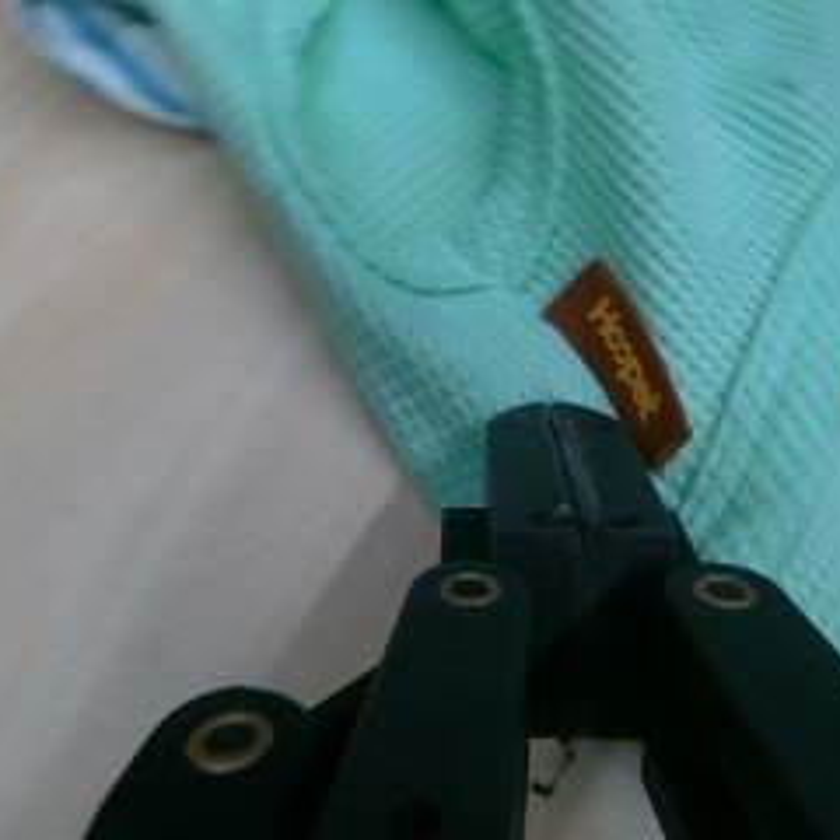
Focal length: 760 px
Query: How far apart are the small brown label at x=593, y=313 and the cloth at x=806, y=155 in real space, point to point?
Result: 1.8in
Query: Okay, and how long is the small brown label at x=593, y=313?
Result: 1.0in
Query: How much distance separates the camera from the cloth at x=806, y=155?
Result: 4.6in
